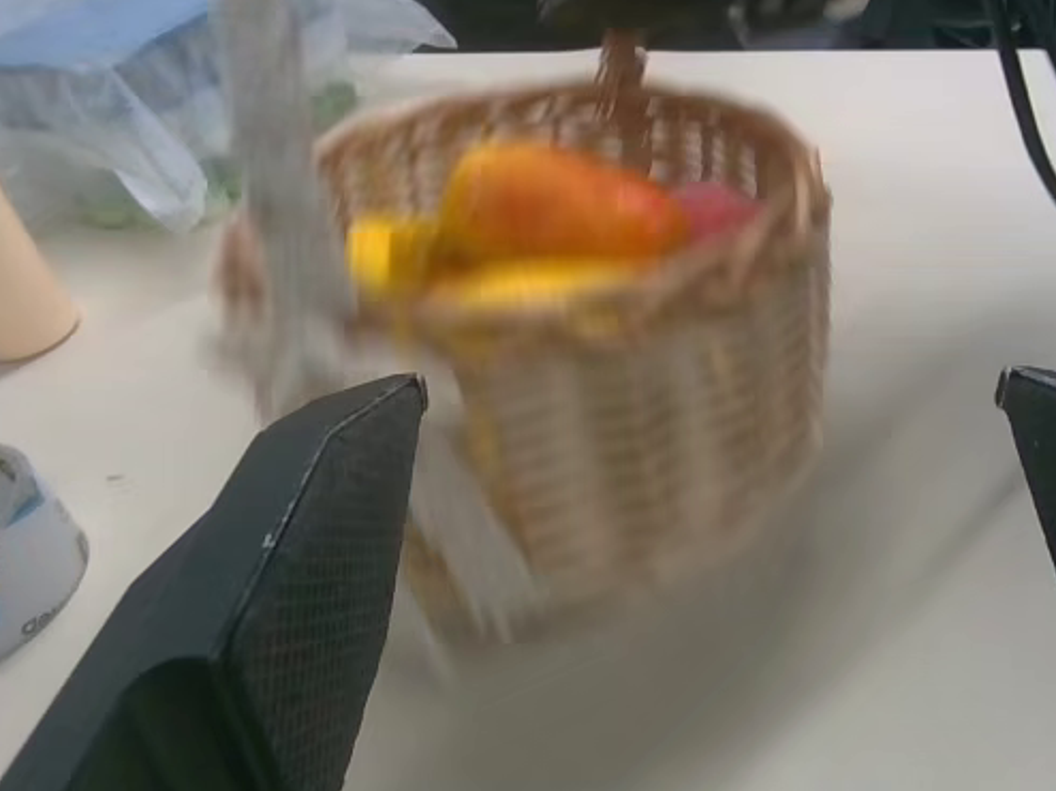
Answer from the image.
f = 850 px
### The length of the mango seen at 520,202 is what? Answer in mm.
86 millimetres

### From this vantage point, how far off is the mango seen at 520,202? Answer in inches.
11.6 inches

